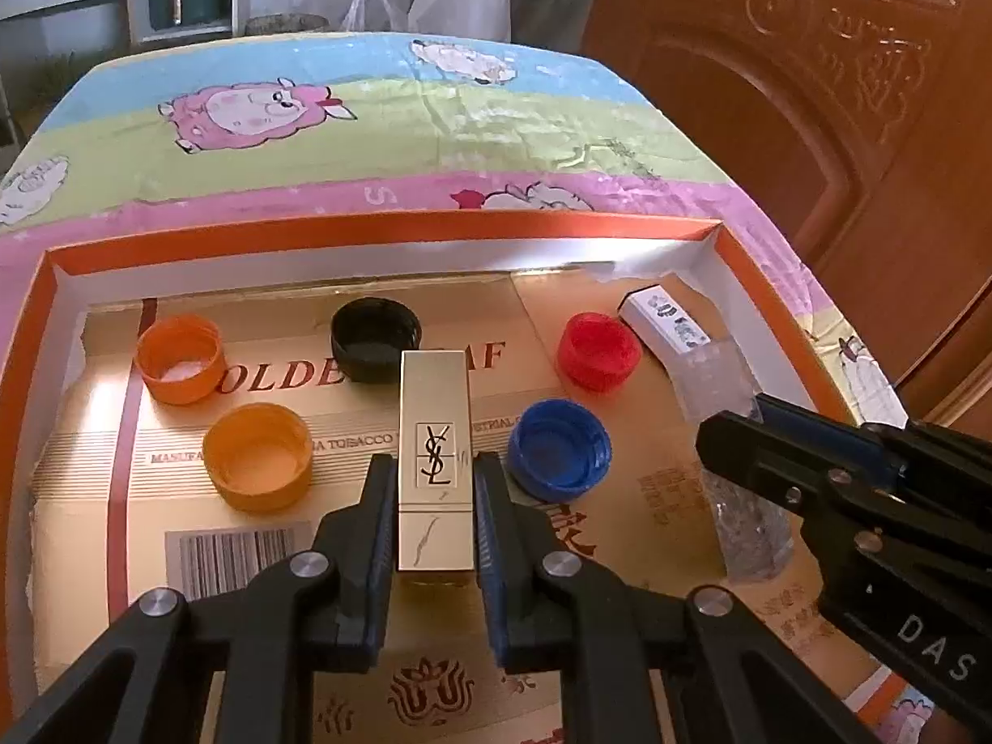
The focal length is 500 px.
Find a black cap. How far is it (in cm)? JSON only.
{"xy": [372, 331], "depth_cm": 17.0}
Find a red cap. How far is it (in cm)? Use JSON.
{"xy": [597, 346], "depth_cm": 17.7}
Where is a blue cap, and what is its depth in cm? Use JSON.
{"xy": [561, 452], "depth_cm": 14.5}
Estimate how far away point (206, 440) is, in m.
0.12
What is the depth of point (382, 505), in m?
0.10
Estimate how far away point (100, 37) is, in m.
1.17
